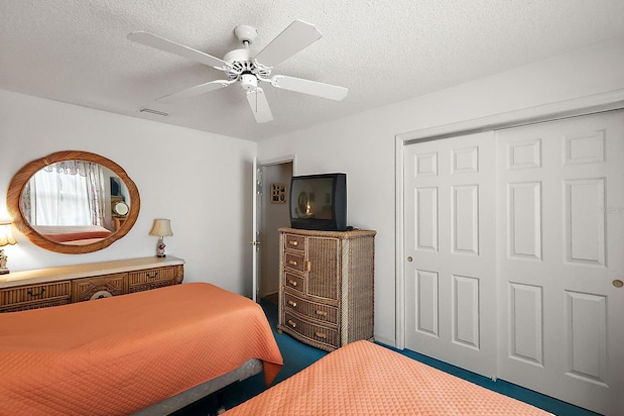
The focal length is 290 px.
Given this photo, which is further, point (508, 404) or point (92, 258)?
point (92, 258)

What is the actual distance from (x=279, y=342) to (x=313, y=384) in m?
1.99

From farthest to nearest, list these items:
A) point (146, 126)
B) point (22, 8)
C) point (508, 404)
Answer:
point (146, 126)
point (22, 8)
point (508, 404)

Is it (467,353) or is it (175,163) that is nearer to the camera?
(467,353)

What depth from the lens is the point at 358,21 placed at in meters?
1.59

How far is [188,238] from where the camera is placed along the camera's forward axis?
371 cm

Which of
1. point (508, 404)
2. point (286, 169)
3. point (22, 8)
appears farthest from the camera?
point (286, 169)

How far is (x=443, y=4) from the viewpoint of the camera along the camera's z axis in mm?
1460

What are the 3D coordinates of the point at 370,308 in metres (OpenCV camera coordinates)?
(0.58, 1.00, 2.89)

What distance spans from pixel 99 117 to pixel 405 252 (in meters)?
3.44

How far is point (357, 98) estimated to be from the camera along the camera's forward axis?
106 inches

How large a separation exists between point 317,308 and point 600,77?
2.68 metres

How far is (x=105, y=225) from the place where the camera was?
3091mm

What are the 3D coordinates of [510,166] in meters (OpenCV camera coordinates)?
(1.53, -0.32, 2.24)

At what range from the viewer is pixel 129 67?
211 centimetres

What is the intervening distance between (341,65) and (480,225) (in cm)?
166

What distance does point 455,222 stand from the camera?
2500 mm

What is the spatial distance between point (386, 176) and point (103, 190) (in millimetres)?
2957

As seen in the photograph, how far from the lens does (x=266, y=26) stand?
1624mm

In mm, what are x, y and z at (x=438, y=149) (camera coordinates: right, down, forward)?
(1121, -515, 2587)

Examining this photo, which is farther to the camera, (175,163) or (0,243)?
(175,163)

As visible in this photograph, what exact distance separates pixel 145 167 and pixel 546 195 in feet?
12.7

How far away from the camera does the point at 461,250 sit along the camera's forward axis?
2.47 meters
